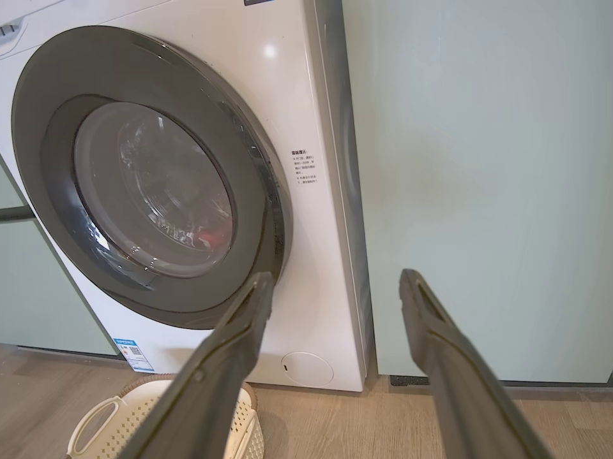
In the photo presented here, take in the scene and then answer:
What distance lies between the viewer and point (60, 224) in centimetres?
58.0

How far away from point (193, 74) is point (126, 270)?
16.09 inches

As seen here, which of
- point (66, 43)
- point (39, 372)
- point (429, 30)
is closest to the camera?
point (429, 30)

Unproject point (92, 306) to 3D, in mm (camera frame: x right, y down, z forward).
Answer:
(-484, 175, 735)

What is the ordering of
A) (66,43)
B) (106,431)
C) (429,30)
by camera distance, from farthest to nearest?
(106,431)
(66,43)
(429,30)

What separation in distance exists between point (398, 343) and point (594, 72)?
1.576 ft

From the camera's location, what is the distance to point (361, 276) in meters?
0.52

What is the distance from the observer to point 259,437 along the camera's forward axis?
1.697 feet

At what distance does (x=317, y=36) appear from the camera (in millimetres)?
370

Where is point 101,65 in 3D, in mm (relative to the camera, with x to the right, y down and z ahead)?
(-273, -219, 429)

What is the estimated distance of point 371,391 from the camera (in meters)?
0.66

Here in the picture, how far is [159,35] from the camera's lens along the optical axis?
0.41 metres

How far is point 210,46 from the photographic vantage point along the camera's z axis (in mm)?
397

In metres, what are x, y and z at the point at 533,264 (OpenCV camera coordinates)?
(0.331, 0.051, 0.423)

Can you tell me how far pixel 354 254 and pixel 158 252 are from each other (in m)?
0.38

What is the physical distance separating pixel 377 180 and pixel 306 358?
0.40 metres

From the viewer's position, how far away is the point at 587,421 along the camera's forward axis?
1.684ft

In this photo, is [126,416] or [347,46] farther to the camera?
[126,416]

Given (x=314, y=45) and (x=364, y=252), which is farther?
(x=364, y=252)

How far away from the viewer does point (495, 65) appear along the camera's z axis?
0.33 meters

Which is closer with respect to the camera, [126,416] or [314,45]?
[314,45]

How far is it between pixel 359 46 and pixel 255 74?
133 millimetres

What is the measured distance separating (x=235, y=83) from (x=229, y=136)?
67 mm
